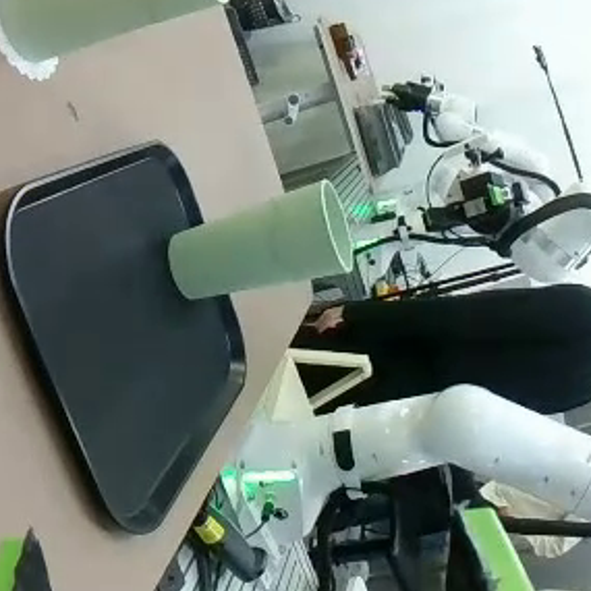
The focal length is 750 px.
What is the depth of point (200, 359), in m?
0.701
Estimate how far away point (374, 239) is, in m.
2.503
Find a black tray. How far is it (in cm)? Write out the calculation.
Location: (137, 366)
Opposite edges: (74, 169), (183, 480)
Apparent span = sqrt((183 - 74)^2 + (480 - 169)^2) = 330 px
Actual span: about 26.0 cm
Depth = focal length * actual span / apparent span = 750 * 26.0 / 330 = 59.1 cm
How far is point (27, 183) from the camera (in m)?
0.487
